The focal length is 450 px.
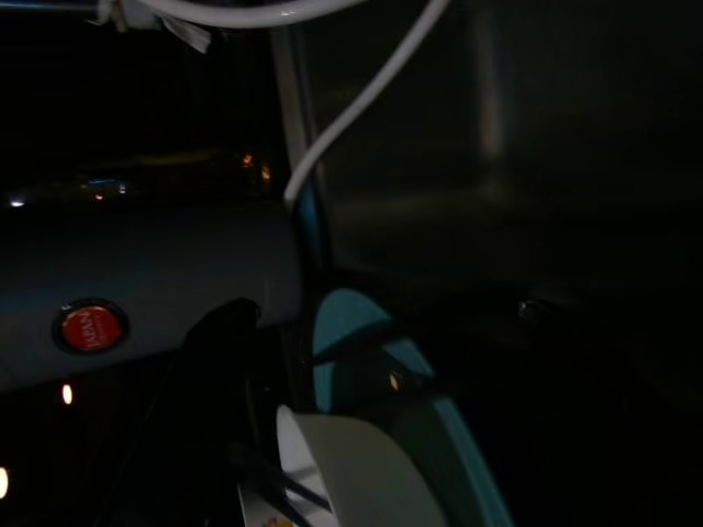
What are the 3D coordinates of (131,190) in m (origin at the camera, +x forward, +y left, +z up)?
(0.382, 0.189, 0.062)

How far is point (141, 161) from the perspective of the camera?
0.388 metres

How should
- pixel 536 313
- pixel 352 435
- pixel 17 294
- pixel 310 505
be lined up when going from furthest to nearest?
pixel 17 294 > pixel 310 505 > pixel 352 435 > pixel 536 313

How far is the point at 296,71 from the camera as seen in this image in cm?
39.6

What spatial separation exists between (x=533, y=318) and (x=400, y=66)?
12.91 inches

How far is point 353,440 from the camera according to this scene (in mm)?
195

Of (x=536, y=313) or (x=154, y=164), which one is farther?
(x=154, y=164)

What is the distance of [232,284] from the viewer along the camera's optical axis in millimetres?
350

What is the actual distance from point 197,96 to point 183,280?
245 millimetres

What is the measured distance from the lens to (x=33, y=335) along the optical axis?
30.0 cm

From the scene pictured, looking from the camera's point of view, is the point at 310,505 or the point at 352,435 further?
the point at 310,505

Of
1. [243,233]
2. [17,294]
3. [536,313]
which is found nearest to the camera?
[536,313]

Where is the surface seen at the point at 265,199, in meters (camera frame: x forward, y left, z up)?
(0.402, 0.078, 0.057)

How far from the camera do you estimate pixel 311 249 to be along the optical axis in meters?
0.399

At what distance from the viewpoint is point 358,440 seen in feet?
0.645

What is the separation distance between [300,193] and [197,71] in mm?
197

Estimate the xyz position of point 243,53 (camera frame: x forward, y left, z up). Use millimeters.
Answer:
(436, 106, 205)

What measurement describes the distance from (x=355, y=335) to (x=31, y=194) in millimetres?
309

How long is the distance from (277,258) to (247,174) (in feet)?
0.338

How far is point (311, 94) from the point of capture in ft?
1.294

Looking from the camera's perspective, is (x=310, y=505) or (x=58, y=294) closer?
(x=310, y=505)

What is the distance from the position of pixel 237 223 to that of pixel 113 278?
0.100 metres

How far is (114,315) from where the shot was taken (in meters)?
0.316
